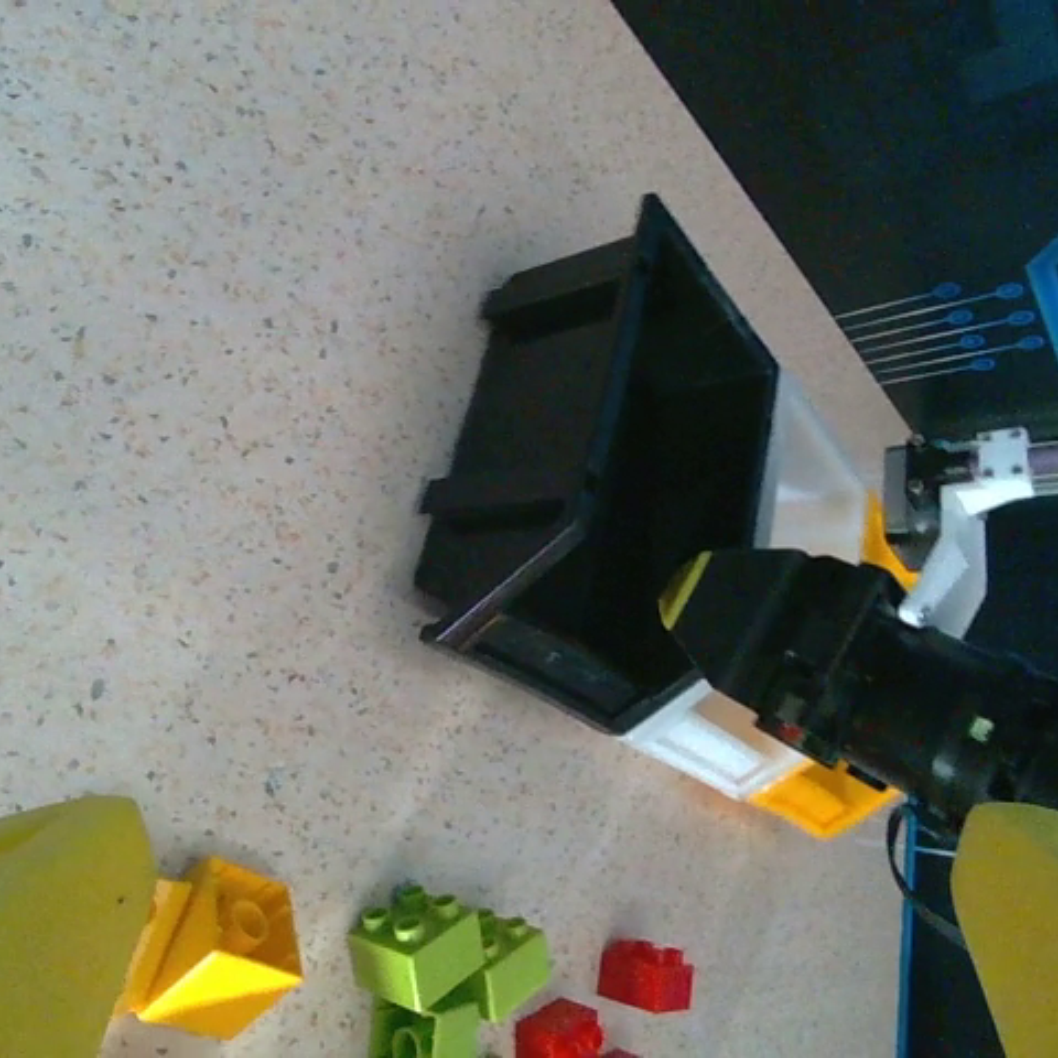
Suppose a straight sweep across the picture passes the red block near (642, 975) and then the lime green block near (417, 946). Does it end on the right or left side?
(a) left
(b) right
a
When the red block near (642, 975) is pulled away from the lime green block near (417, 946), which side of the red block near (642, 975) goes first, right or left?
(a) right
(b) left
a
